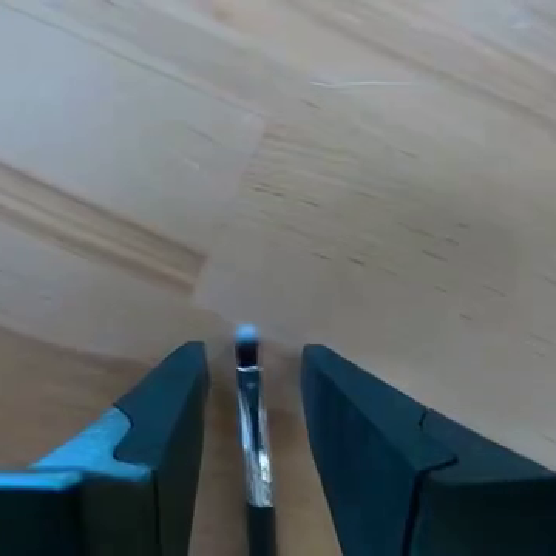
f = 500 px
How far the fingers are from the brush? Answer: 3.2 centimetres.
